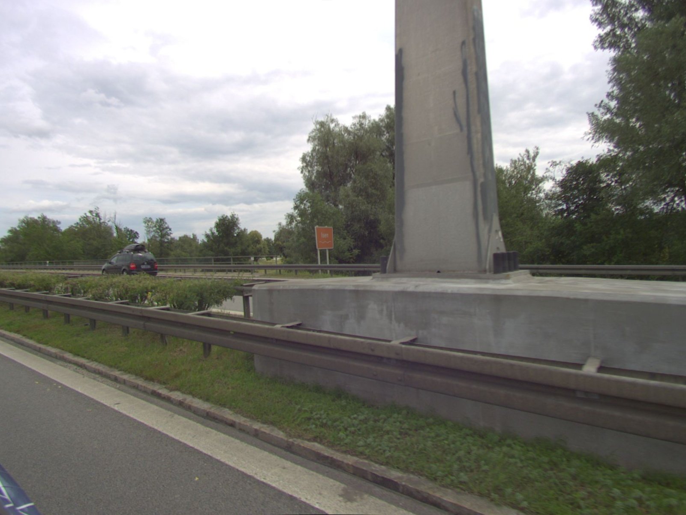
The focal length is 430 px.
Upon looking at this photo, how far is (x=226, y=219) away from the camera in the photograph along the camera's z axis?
52851 millimetres

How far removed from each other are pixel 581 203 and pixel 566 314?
36.2m

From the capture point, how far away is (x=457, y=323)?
11.0ft

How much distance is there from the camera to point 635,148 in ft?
89.5

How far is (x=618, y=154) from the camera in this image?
94.3 ft

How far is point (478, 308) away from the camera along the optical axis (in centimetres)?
325

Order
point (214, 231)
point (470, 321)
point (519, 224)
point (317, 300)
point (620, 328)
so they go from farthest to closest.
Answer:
point (214, 231) > point (519, 224) > point (317, 300) > point (470, 321) > point (620, 328)

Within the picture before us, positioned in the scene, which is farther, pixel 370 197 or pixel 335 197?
pixel 370 197

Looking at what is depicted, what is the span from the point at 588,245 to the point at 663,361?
32.7 m

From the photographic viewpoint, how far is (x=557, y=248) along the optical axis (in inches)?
1375

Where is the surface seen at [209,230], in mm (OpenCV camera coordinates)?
(-17484, -3430, 55062)

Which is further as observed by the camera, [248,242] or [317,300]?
[248,242]

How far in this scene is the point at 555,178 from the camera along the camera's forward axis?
4228cm

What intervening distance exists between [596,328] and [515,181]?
3710 cm

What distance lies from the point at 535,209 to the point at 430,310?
37.3 meters

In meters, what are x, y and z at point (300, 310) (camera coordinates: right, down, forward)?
(-0.95, 1.14, 9.46)

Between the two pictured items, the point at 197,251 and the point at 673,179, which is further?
the point at 197,251

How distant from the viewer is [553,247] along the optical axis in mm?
35292

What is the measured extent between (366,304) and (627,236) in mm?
30851

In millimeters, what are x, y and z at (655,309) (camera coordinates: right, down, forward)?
(1824, 294, 2563)

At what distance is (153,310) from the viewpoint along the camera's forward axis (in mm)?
9342

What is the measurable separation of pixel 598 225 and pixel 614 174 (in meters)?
5.18

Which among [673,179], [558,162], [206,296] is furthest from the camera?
[558,162]
